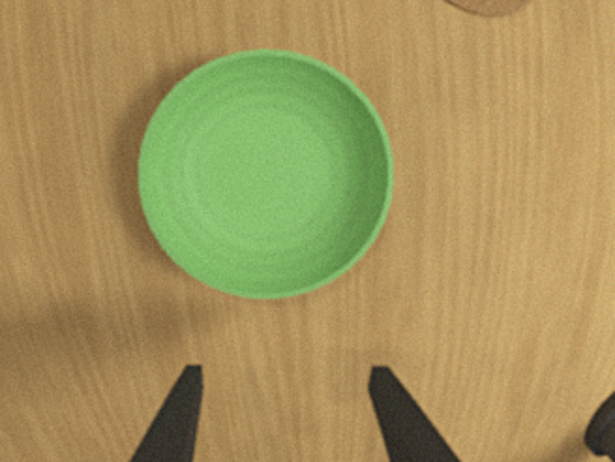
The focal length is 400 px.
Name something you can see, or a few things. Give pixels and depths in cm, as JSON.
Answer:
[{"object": "bowl", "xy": [265, 173], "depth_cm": 21.5}]

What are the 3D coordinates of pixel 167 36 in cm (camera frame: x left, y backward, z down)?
(7.0, -19.2, -10.7)

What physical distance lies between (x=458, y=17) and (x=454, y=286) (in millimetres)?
167

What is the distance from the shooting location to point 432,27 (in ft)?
0.681

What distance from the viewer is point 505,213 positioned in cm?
24.3

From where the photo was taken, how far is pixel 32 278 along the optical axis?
0.214m

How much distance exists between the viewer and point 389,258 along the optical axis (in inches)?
9.48

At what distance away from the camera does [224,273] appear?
21.0cm

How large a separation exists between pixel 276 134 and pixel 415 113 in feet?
0.260

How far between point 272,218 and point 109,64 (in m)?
0.125

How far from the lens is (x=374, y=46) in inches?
8.16

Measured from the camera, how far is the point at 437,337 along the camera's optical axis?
0.857 feet

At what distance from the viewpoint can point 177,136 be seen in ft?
0.637

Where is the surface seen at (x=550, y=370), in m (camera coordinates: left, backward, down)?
(-0.210, -0.287, 0.106)

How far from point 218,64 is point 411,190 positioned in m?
0.126
